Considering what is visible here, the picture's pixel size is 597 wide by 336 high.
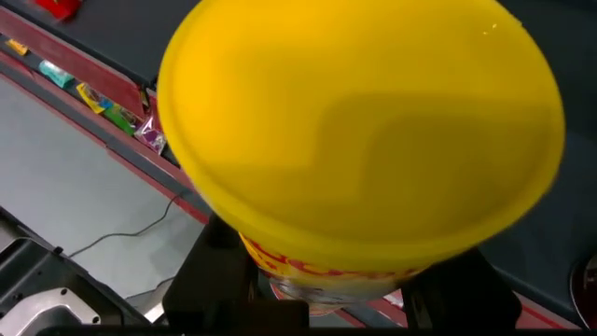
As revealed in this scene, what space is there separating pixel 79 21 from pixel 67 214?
119.8 centimetres

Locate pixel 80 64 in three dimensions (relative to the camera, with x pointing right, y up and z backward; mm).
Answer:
(-248, 119, -348)

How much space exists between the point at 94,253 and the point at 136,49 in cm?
117.7

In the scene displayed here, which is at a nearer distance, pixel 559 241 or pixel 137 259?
pixel 559 241

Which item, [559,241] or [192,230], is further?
[192,230]

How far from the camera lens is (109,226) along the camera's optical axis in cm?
123.3

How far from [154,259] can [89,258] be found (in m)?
0.272

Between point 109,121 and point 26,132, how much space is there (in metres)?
0.975

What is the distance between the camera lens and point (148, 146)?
2.515 ft

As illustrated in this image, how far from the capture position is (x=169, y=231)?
3.938 ft

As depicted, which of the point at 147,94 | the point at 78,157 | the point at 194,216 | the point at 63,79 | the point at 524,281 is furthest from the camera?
the point at 78,157

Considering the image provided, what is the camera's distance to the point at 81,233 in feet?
4.055

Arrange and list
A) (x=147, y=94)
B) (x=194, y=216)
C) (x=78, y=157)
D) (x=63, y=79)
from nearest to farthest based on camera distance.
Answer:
(x=147, y=94)
(x=63, y=79)
(x=194, y=216)
(x=78, y=157)

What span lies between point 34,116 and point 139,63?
1.575 m

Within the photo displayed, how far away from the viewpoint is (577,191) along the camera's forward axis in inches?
8.72

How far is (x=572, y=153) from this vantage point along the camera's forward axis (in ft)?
0.773

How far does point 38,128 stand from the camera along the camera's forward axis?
1.424 m

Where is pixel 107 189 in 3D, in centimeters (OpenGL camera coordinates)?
(-79.6, -8.7, -128.2)

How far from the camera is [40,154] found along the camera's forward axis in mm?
1376

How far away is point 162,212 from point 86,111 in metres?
0.491

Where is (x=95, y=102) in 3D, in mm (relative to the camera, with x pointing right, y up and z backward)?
(-551, 183, -833)

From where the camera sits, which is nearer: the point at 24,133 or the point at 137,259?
the point at 137,259

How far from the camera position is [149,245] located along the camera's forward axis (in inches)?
47.15
